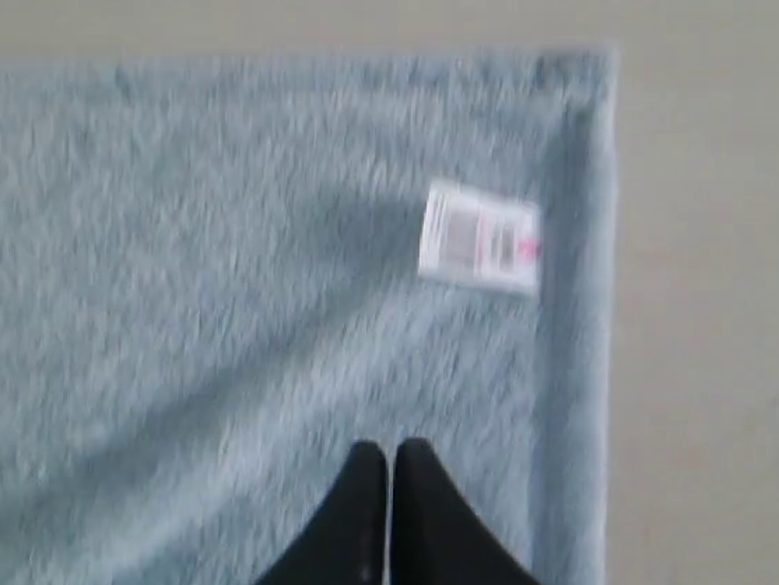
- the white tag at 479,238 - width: 40 mm.
